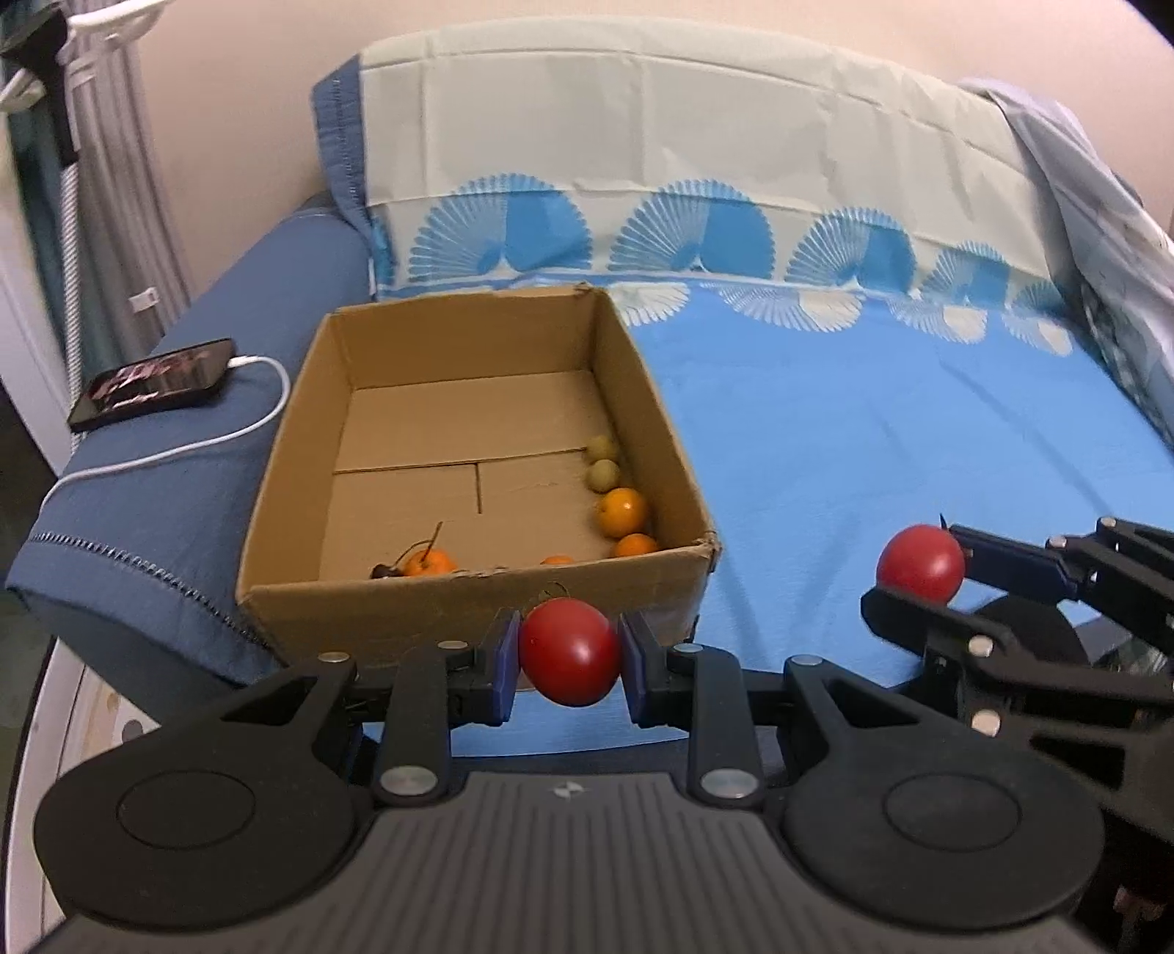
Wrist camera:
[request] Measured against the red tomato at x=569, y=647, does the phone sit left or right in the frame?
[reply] Left
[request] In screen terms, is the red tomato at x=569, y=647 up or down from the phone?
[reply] Down
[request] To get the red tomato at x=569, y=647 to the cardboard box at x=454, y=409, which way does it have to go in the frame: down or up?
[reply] Up
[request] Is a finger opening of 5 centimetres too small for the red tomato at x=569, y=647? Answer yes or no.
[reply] No
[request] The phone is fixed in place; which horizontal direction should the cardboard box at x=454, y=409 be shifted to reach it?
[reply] Left
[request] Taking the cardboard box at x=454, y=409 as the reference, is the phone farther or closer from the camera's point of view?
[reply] Closer
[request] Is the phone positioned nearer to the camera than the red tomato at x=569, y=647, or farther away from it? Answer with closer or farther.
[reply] Farther
